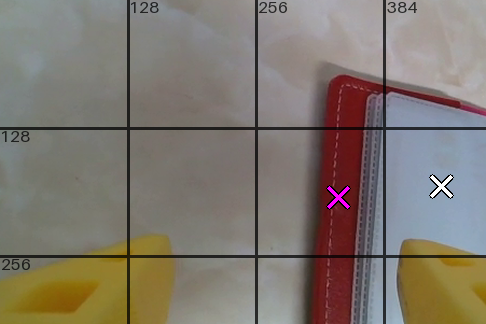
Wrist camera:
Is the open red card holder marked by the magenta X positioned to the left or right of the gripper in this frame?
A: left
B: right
B: right
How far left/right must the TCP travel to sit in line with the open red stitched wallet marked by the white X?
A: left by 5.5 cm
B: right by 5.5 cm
B: right by 5.5 cm
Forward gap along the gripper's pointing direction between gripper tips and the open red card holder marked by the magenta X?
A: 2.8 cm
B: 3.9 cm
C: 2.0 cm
B: 3.9 cm
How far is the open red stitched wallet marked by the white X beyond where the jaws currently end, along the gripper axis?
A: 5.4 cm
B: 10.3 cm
A: 5.4 cm
